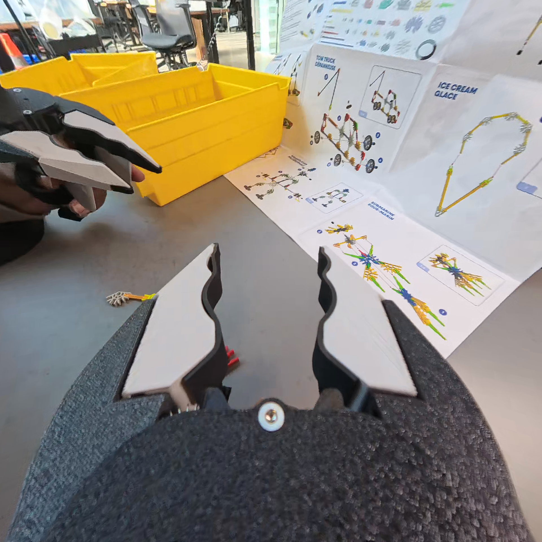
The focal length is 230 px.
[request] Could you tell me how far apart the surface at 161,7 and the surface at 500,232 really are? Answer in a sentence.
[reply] In the real scene, the surface at 161,7 and the surface at 500,232 are separated by 415.3 cm, point to point.
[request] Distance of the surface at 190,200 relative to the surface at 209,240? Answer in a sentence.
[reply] A string stretched from the surface at 209,240 to the surface at 190,200 would measure 9.8 cm.
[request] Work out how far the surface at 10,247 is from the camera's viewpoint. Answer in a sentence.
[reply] The distance between the lens and the surface at 10,247 is 26.1 cm.
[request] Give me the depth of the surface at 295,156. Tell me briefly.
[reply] The surface at 295,156 is at a depth of 41.5 cm.
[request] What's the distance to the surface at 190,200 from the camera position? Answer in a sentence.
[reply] The surface at 190,200 has a depth from the camera of 33.6 cm.
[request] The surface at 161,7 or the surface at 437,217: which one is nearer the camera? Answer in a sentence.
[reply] Of the surface at 161,7 and the surface at 437,217, the lower depth value goes to the surface at 437,217.
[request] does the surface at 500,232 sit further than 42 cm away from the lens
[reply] no
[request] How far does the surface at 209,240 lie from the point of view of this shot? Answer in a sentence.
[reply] As far as I can tell, the surface at 209,240 is 28.0 cm from the camera.
